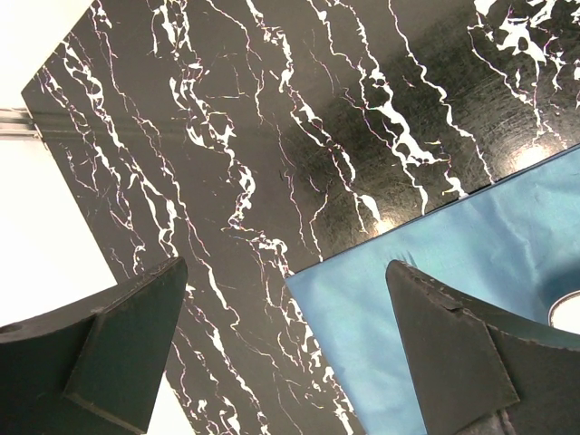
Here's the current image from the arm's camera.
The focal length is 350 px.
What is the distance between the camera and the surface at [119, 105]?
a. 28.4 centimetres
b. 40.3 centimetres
b. 40.3 centimetres
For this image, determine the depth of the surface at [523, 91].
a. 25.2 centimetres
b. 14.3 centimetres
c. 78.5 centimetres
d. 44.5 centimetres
a. 25.2 centimetres
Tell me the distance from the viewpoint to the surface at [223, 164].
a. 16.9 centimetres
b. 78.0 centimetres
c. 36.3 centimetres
c. 36.3 centimetres
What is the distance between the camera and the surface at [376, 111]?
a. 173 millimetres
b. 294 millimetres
b. 294 millimetres
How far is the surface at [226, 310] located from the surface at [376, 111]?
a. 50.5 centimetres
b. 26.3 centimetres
b. 26.3 centimetres
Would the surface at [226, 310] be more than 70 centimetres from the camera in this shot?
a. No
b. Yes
a. No
